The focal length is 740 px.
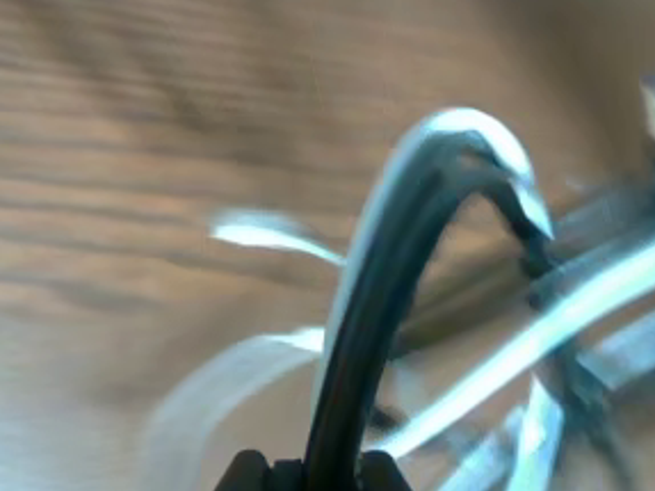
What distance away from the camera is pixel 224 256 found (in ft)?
1.047

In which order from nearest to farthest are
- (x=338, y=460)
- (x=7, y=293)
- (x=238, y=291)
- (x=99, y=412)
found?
1. (x=338, y=460)
2. (x=7, y=293)
3. (x=99, y=412)
4. (x=238, y=291)

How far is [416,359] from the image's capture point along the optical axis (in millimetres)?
351

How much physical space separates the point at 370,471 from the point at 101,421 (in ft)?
0.746

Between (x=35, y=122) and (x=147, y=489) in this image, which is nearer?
(x=35, y=122)

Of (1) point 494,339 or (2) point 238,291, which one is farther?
(1) point 494,339

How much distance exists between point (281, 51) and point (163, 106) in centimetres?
6.5

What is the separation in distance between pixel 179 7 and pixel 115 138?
0.062 meters

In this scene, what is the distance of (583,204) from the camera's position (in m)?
0.473

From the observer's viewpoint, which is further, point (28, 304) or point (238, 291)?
point (238, 291)

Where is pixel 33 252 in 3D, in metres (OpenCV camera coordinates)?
(-0.109, 0.002, 0.271)

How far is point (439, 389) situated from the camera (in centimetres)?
35.3

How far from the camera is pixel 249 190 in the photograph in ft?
1.070

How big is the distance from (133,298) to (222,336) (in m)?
0.044

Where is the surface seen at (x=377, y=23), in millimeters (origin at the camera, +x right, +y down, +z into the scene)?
(25, -110, 367)

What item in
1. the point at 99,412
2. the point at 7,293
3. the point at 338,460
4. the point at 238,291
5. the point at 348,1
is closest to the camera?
the point at 338,460

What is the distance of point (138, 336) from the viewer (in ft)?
0.973

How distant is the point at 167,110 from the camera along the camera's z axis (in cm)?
30.1

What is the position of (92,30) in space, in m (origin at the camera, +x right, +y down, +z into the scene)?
(-0.090, -0.083, 0.281)

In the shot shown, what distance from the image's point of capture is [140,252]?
29.6 centimetres

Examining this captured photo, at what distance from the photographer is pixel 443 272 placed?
373 millimetres

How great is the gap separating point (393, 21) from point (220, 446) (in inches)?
8.71
